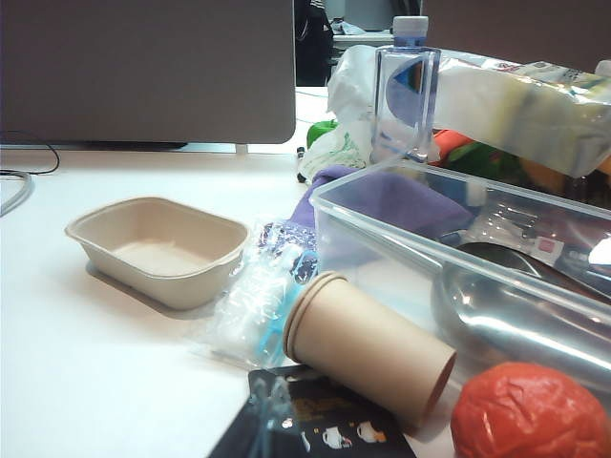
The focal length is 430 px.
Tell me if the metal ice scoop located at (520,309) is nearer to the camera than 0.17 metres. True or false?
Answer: false
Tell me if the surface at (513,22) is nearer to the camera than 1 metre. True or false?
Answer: true
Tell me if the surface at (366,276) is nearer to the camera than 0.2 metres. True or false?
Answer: false
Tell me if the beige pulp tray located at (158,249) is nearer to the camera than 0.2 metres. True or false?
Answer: false
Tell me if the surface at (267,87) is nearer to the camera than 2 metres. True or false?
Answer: true
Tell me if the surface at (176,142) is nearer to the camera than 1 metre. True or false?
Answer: true
